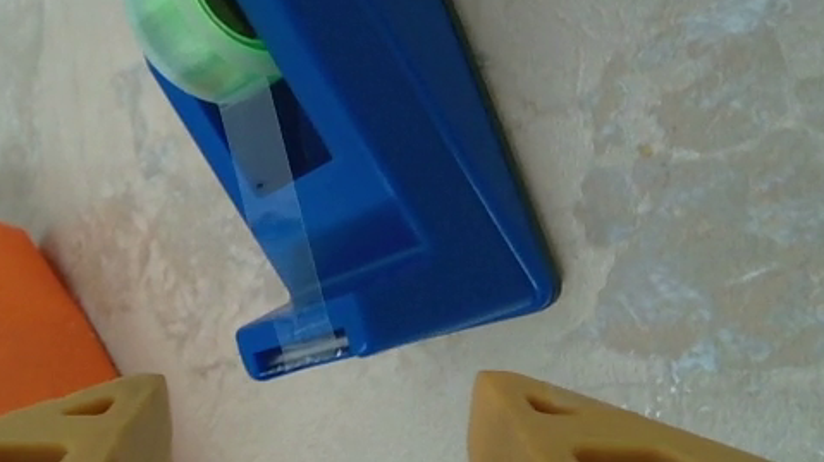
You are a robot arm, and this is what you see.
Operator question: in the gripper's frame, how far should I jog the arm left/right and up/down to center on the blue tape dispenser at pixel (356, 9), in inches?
0.3 right / 1.2 up
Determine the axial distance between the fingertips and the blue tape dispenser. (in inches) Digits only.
3.6
